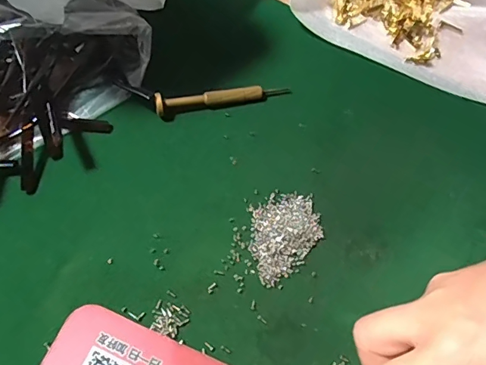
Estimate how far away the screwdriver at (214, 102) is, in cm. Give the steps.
Edges: (154, 102), (291, 92)
Real size across the line of sight ≈ 9.4 cm
Size in the image = √((291 − 154)² + (102 − 92)²) = 137 px
Focal length ≈ 440 px
Depth = focal length × real size ÷ size in the image = 440 × 9.4 ÷ 137 = 30.2 cm
